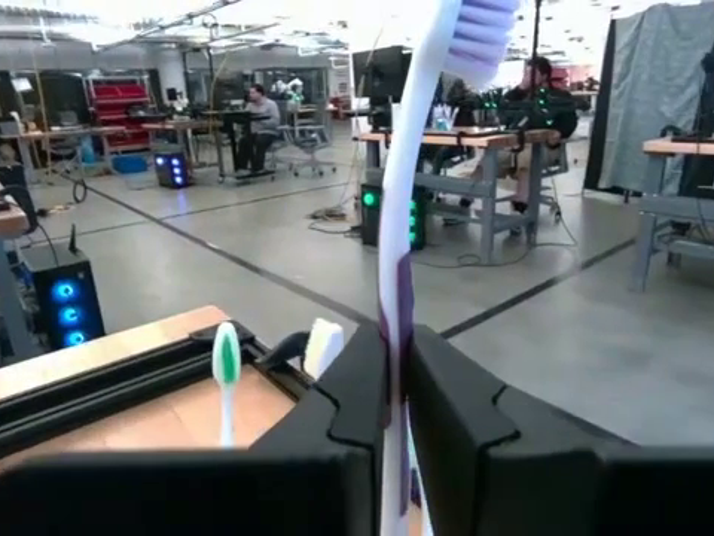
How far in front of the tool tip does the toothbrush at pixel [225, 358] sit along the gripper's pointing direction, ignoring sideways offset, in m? 0.112 meters
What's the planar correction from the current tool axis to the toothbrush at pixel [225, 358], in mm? left 74 millimeters; down 72 millimeters
